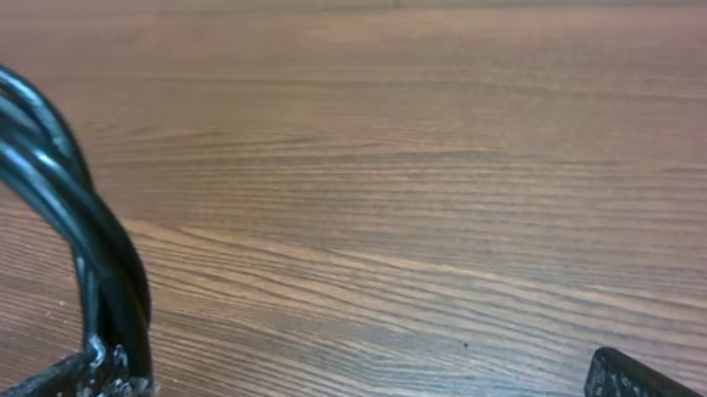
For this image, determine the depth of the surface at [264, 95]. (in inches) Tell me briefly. The depth is 20.1in.
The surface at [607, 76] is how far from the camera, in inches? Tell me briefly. Maybe 17.3in.
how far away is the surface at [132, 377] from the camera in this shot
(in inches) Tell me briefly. I'd estimate 3.8in.
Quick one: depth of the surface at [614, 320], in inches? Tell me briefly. 11.1in, roughly.
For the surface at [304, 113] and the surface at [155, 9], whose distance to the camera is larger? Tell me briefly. The surface at [155, 9] is further.
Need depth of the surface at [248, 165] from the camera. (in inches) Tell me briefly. Around 17.2in.
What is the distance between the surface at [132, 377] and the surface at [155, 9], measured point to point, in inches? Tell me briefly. It comes to 29.4in.
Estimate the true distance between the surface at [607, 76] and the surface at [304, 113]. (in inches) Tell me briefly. About 11.7in, straight-line.
